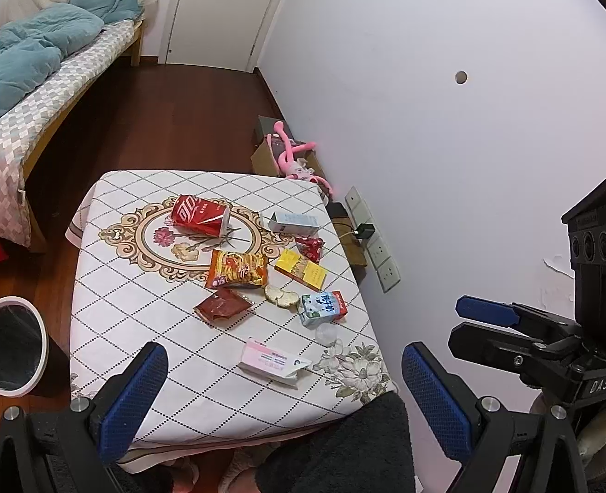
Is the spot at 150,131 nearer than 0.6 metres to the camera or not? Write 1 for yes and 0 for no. 0
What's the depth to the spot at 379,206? 100.4 centimetres
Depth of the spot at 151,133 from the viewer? 132.4 centimetres
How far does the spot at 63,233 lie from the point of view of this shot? 79.9 centimetres
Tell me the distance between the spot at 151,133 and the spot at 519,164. 164.0 centimetres
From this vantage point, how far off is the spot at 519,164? 53.8 centimetres
